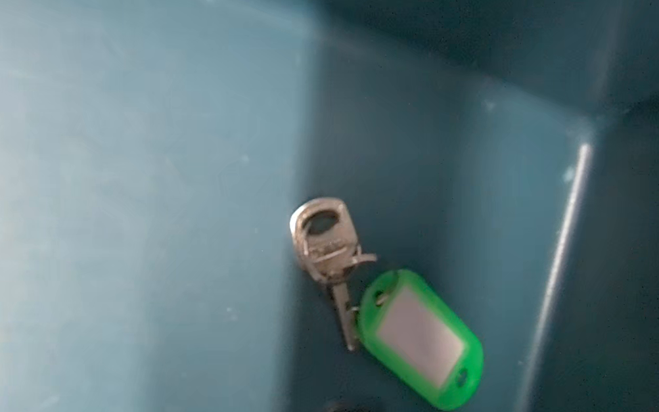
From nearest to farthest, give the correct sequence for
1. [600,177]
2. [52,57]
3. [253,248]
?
[52,57] < [253,248] < [600,177]

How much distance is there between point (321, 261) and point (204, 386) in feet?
0.136

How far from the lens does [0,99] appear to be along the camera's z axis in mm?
82

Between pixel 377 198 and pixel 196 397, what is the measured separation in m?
0.067

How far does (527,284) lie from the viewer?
0.493 ft

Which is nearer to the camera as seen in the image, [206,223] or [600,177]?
[206,223]

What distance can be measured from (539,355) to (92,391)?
0.141 metres

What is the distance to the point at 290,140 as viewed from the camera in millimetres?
109

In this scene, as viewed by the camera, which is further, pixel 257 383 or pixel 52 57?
pixel 257 383

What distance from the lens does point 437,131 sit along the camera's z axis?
12.8 centimetres

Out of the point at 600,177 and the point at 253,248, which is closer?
the point at 253,248

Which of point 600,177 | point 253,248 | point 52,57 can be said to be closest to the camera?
point 52,57

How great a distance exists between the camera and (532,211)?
0.147 meters

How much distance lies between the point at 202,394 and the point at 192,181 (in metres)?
0.049

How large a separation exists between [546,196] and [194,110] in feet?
0.375

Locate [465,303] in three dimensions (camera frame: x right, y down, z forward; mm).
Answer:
(44, 30, 139)

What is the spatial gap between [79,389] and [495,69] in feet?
0.411

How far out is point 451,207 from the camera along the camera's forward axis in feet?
0.437

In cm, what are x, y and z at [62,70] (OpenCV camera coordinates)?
(-5.0, -2.3, 8.6)

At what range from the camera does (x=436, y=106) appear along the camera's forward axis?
0.417ft

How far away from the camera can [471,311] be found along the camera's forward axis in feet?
0.461

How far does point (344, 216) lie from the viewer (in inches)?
4.49

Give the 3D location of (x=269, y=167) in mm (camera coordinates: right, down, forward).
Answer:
(-14, -8, 107)
